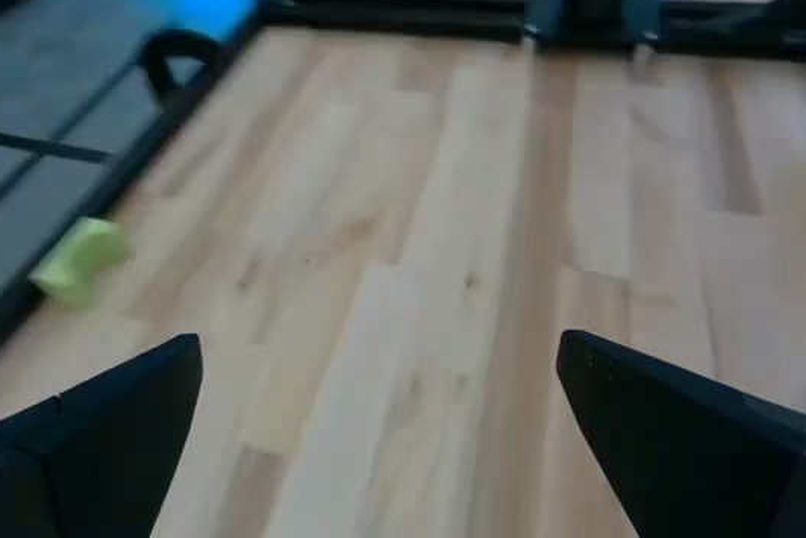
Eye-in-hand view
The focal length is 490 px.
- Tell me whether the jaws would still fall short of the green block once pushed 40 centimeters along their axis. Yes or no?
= No
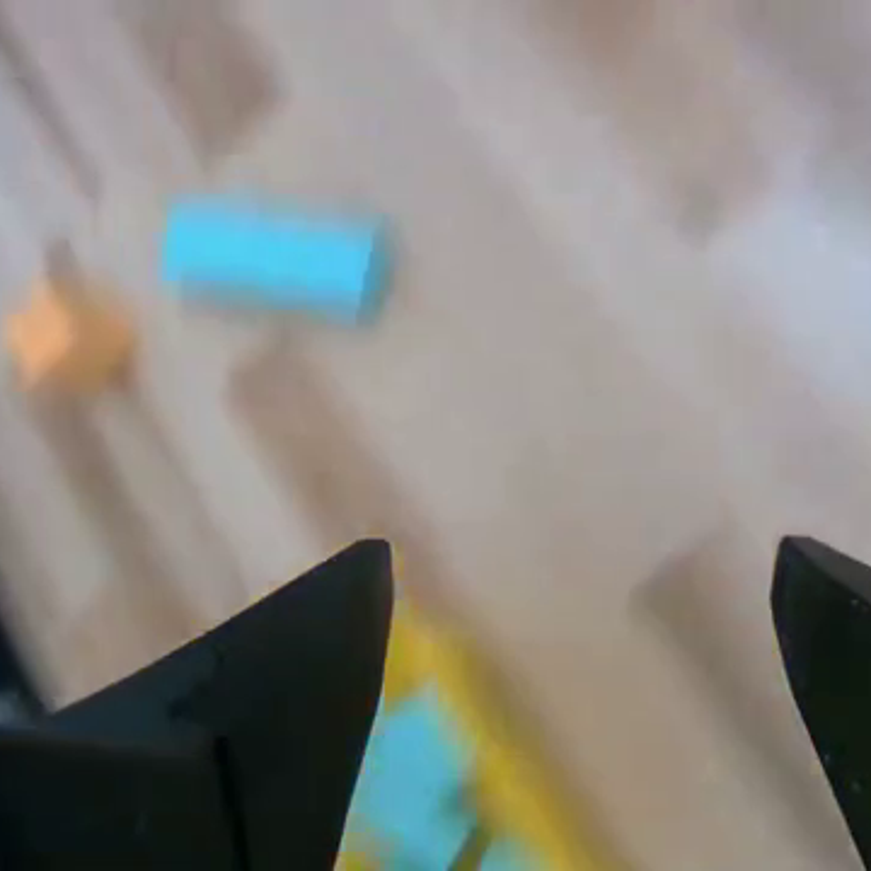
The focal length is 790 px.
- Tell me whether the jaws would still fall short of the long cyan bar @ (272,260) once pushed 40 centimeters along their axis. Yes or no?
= No
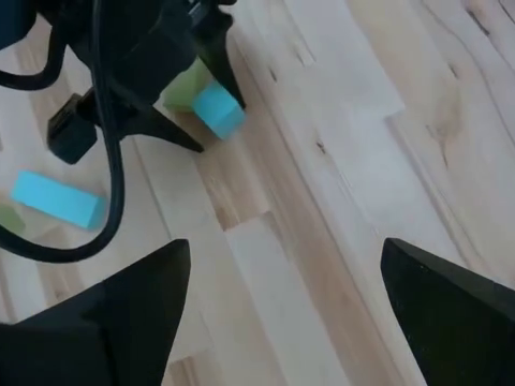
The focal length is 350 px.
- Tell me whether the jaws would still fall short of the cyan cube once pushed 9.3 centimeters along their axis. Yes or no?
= Yes
